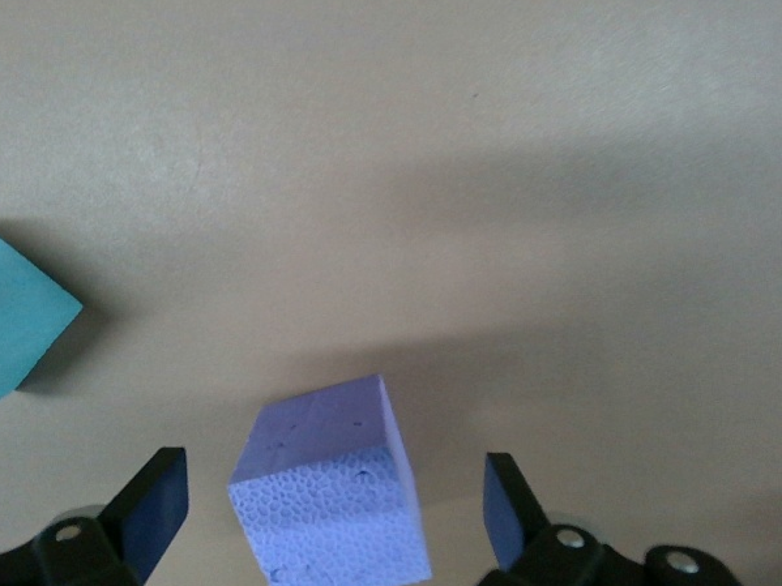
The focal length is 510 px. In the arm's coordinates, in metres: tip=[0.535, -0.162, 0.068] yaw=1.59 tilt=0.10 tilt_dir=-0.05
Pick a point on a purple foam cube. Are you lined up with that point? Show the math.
Purple foam cube: at (332, 488)
Where the gripper would land: (341, 440)
Gap right in the picture ≈ -0.003 m
Gap up in the picture ≈ -0.014 m
Picture right, in the arm's axes = (cos(yaw), sin(yaw)) = (cos(1.59), sin(1.59)) = (-0.019, 1.000)
Picture up, in the arm's axes = (-sin(yaw), cos(yaw)) = (-1.000, -0.019)
Move = gap right · picture right + gap up · picture up = -0.003 · (-0.019, 1.000) + (-0.014) · (-1.000, -0.019) = (0.014, -0.003) m
Goal = tip + move = (0.535, -0.162) + (0.014, -0.003) = (0.549, -0.165) m
Length of the move = √(0.014² + (-0.003)²) = 0.014 m
Lined up (within 0.02 m)? 0.014 < 0.02, so yes
